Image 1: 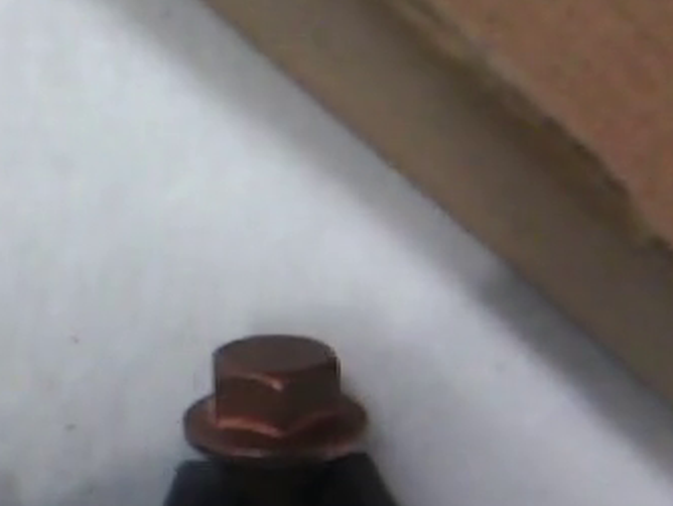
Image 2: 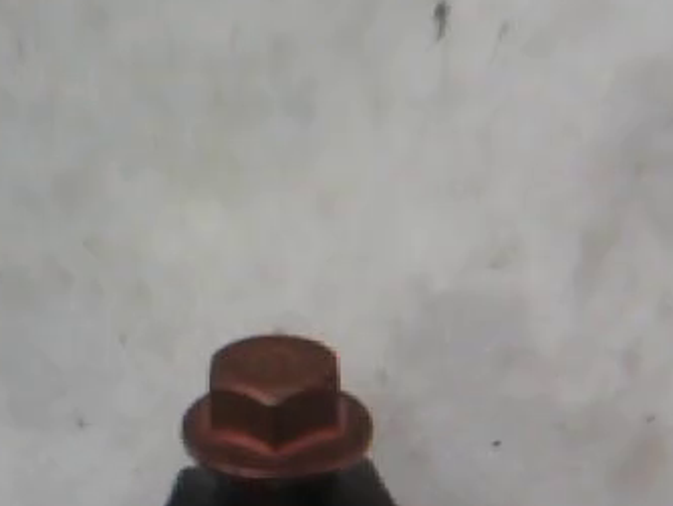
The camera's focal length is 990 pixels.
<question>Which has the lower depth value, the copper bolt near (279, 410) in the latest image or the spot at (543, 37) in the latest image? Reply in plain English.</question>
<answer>The copper bolt near (279, 410) in the latest image is nearer.</answer>
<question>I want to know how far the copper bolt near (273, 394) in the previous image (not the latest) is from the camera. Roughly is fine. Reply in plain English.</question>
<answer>Somewhere near 10 cm.</answer>
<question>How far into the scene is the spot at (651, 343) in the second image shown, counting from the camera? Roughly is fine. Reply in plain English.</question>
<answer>It's 19 cm away.</answer>
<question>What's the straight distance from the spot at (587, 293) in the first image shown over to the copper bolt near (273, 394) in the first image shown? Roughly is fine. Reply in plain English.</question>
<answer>Estimated: 4 cm.</answer>
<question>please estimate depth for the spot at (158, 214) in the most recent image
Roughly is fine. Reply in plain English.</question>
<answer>19 cm from the camera.</answer>
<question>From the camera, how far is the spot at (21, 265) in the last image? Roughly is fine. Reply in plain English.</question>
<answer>Depth: 19 cm.</answer>
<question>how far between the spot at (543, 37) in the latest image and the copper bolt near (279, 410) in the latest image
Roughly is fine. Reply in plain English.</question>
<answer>They're about 12 cm apart.</answer>
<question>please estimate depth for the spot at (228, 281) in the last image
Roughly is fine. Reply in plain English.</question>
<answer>I'd estimate 19 cm.</answer>
